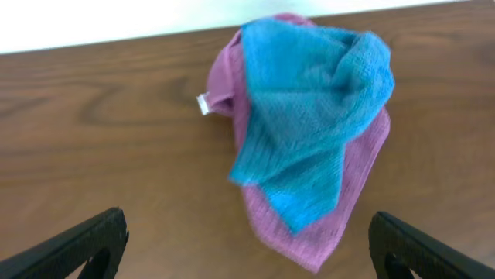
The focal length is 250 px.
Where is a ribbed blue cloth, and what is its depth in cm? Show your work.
Location: (320, 77)
Edges: (304, 227), (320, 27)
Apparent size = √((320 - 304)² + (227 - 27)²) = 201 px
Actual size ≈ 19.4 cm
Distance from the camera = focal length · actual size / apparent size = 250 · 19.4 / 201 = 24.1 cm
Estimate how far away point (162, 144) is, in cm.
25.4
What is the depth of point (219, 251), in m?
0.22
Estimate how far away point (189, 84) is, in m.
0.28
